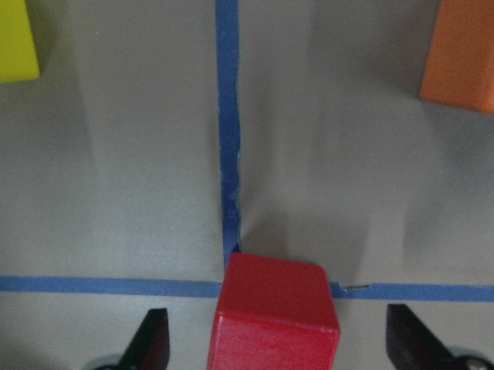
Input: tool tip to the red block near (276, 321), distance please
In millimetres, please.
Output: Approximately 22 millimetres.
